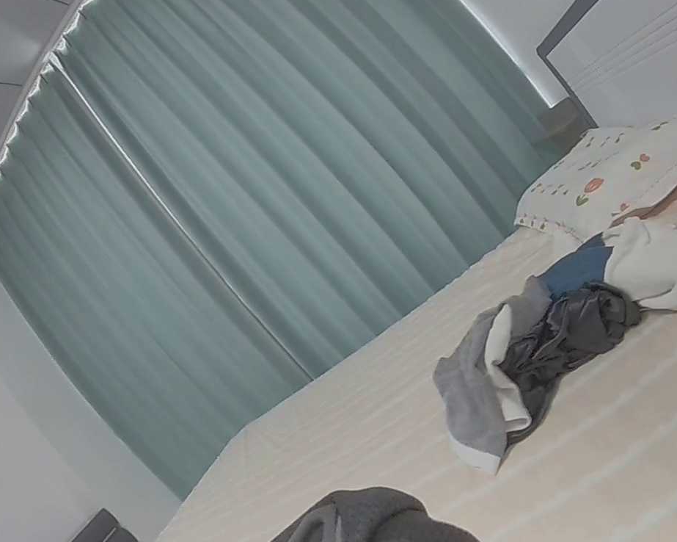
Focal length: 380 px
Q1. What's the z-distance of pixel (493, 232) from the camera?
A1. about 164.3 cm

Q2. Could you estimate how far pixel (557, 362) is from the camera?
A2. about 47.1 cm

Q3. Depth of pixel (518, 345) from the viewer?
A3. about 48.0 cm

